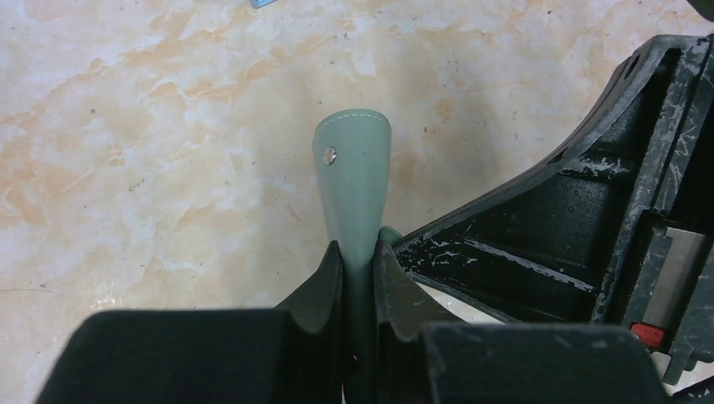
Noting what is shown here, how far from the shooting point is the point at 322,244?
19.9 cm

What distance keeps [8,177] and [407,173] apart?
201 millimetres

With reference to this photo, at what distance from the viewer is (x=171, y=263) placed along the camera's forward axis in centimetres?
18.3

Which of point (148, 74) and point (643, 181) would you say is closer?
point (643, 181)

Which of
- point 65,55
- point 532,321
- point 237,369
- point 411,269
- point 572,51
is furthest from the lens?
point 572,51

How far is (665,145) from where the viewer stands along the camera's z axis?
0.100 meters

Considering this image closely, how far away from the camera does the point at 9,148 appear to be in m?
0.176

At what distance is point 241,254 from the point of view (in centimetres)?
19.0

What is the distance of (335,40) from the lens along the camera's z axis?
0.216 meters

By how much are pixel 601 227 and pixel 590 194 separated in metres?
0.012

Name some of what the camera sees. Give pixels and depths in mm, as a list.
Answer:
- card holder [353, 194]: 126 mm

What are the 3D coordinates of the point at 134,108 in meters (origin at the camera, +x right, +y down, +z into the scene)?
(-0.120, -0.049, 0.189)

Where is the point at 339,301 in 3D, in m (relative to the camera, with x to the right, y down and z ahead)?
(-0.006, 0.025, 0.091)

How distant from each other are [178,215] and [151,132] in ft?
0.151

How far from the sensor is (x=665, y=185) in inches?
3.97

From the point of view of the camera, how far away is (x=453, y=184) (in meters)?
0.218

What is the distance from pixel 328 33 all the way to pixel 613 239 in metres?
0.181

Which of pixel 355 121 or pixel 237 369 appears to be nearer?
pixel 237 369
